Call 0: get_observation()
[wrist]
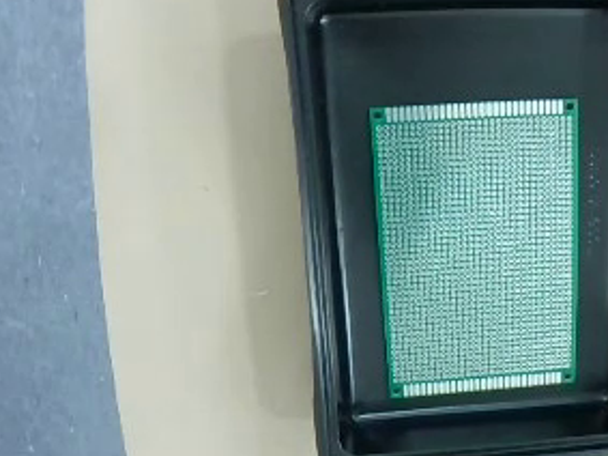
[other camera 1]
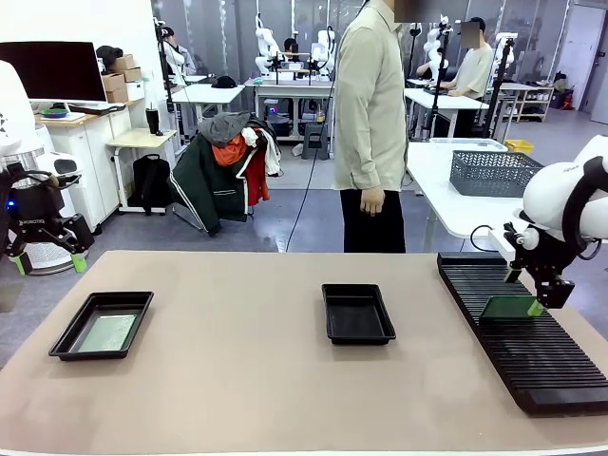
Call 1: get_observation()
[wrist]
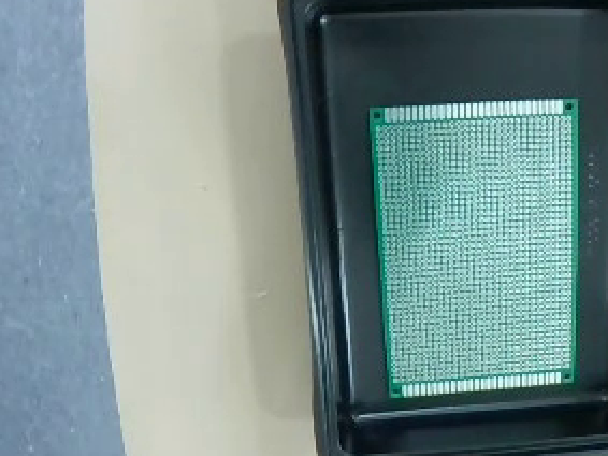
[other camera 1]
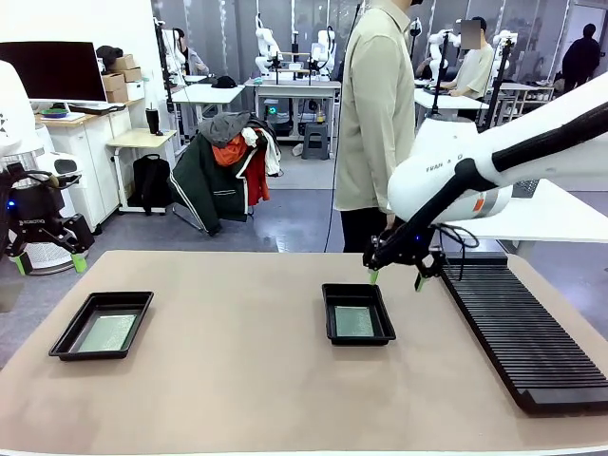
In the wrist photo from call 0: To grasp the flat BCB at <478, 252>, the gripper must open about 7.8 centimeters.
